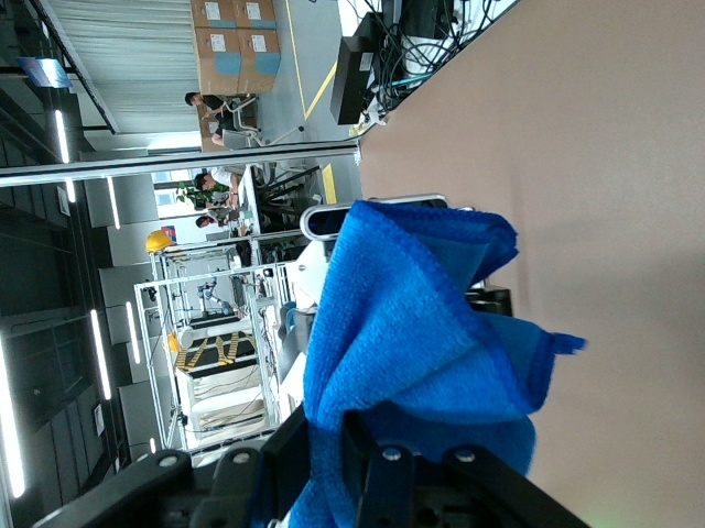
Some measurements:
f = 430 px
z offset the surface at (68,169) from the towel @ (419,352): 110.7 centimetres
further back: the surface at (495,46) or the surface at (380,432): The surface at (495,46)
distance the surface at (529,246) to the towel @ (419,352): 72.0 centimetres
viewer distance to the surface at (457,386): 14.2 centimetres
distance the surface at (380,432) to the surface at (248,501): 6.2 centimetres
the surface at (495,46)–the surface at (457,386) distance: 81.5 centimetres
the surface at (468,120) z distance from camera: 89.8 centimetres
